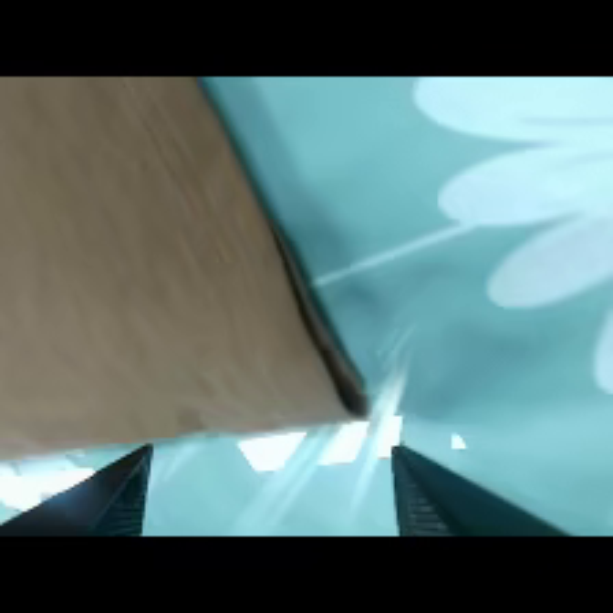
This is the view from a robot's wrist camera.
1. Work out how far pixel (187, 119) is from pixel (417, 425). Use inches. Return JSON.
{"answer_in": 4.2}
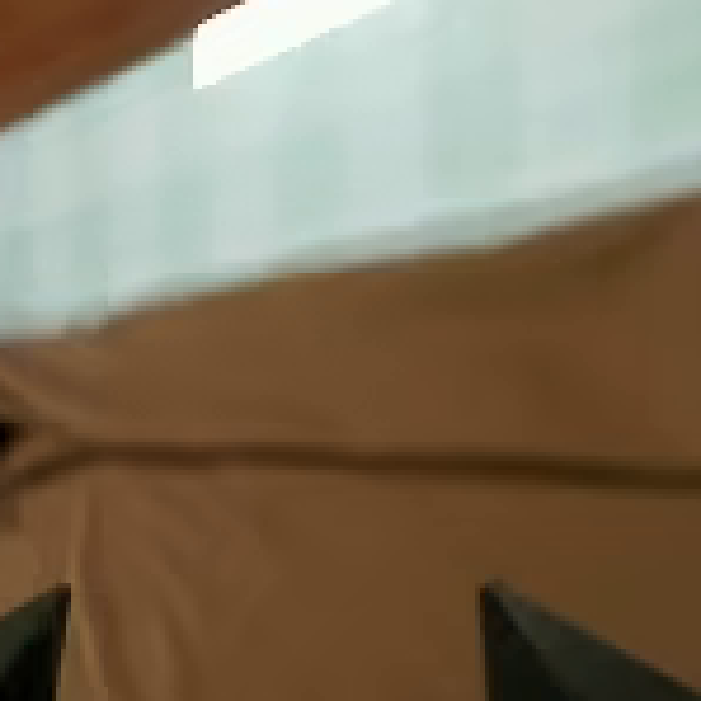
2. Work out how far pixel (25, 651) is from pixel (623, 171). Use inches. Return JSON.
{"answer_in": 9.0}
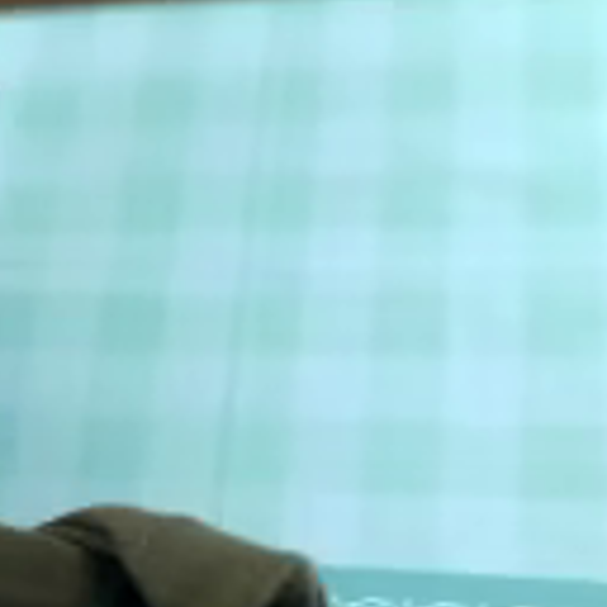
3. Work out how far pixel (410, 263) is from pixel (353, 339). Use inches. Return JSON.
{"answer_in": 2.2}
